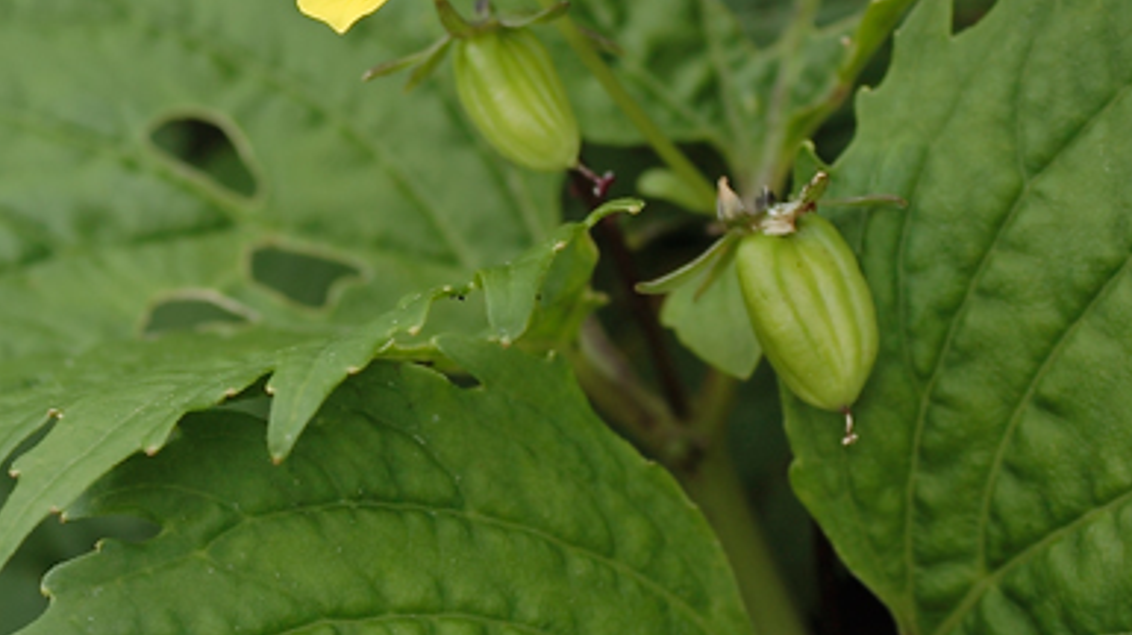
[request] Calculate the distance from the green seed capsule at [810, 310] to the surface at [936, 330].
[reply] 0.4in
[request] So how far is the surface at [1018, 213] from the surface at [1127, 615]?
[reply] 1.0in
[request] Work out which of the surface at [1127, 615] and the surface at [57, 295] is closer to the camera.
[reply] the surface at [1127, 615]
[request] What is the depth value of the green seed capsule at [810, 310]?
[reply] 6.2in
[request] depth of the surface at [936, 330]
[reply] 6.4in
